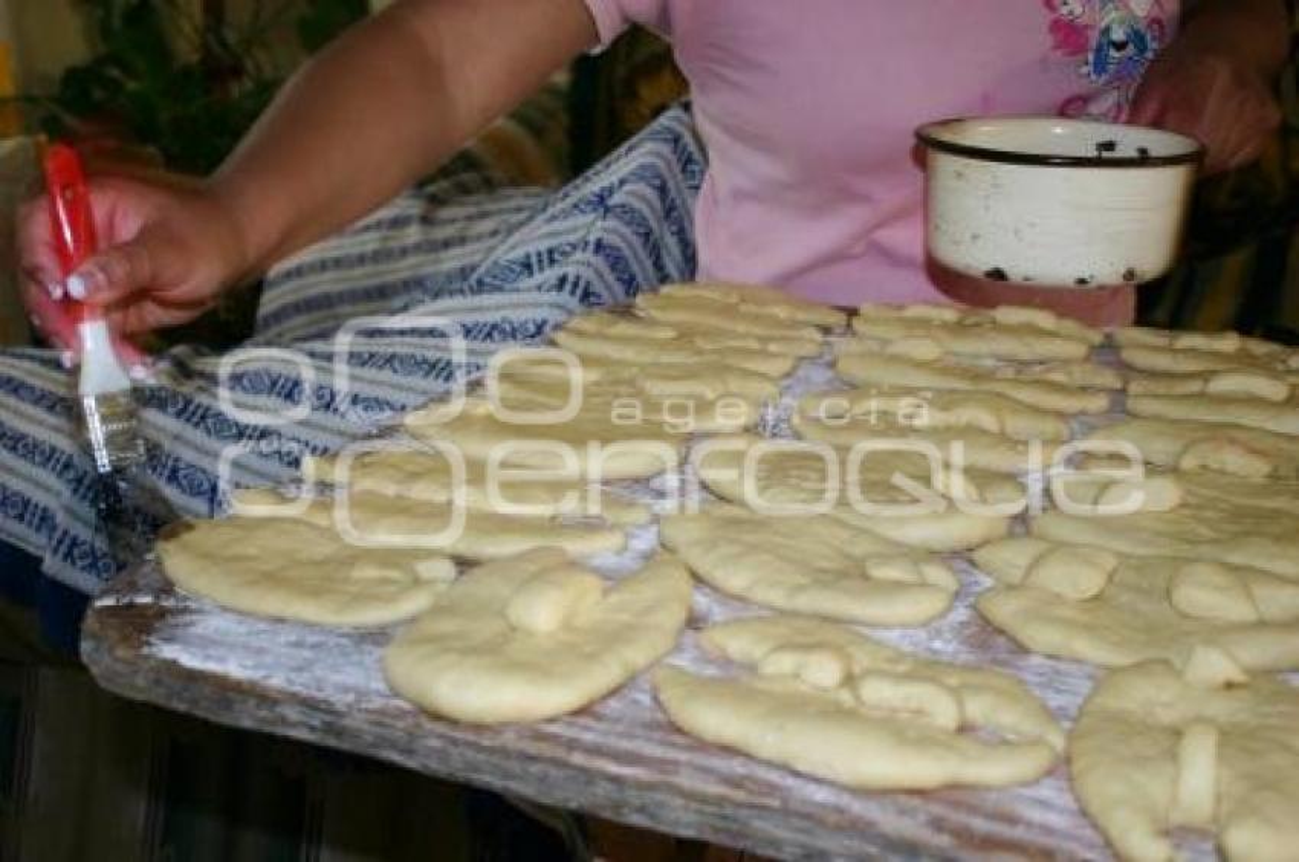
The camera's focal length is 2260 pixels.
Based on the photo, the length of the pastry brush near [103, 376] is estimated at 21 cm.
Lengthwise, the bread dough shape near [859, 708] comes in at around 17 cm.
When the white enamel pot near [1056, 199] and the bread dough shape near [859, 708] are compared by camera distance, the farther is the white enamel pot.
